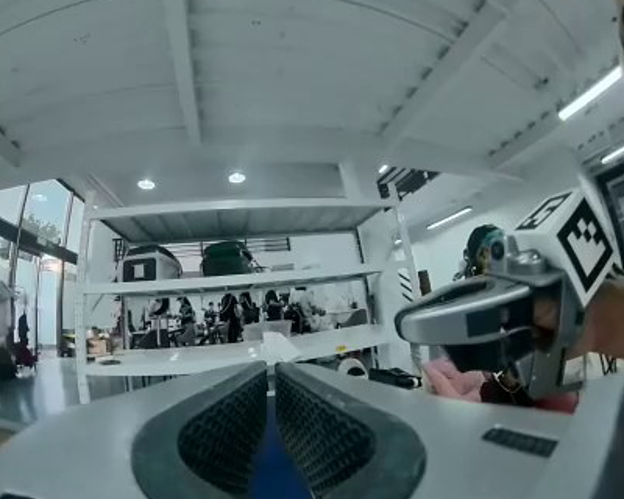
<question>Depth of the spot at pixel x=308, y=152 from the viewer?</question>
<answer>About 88.6 inches</answer>
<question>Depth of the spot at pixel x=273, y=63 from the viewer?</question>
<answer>About 57.6 inches</answer>
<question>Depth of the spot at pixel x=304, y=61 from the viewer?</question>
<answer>About 59.3 inches</answer>
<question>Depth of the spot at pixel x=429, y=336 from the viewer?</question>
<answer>About 7.6 inches</answer>
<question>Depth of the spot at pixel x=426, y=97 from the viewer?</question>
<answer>About 72.0 inches</answer>
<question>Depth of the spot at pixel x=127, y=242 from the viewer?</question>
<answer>About 59.8 inches</answer>
